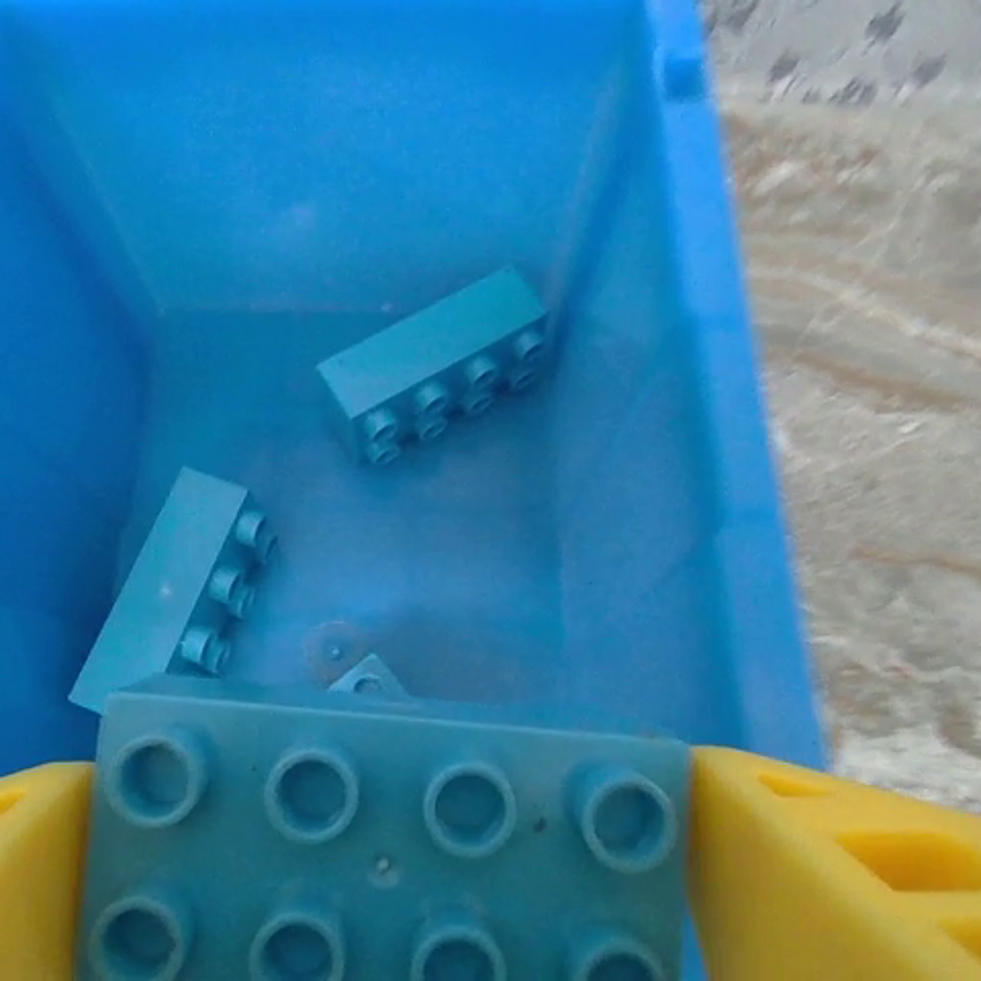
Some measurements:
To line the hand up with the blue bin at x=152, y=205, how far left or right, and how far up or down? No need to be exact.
6 centimetres to the left / 5 centimetres up.
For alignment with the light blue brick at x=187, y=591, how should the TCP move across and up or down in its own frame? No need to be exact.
Move 5 centimetres to the left and 3 centimetres down.
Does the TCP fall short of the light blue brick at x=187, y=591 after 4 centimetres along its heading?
Yes.
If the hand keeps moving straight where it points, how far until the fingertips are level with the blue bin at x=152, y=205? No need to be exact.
15 centimetres.
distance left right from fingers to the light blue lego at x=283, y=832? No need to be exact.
1 centimetre to the left.
